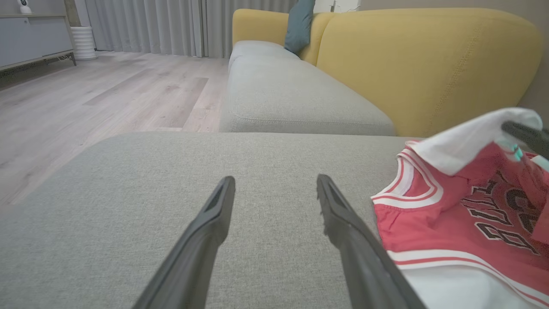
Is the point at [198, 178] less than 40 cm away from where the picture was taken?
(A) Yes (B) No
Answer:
A
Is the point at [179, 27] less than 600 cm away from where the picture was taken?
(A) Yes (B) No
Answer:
A
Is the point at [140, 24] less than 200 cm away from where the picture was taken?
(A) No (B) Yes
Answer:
A
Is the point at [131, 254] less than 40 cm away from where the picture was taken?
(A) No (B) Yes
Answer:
B
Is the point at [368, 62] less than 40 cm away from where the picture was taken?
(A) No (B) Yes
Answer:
A
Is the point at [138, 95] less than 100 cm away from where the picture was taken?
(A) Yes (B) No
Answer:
B
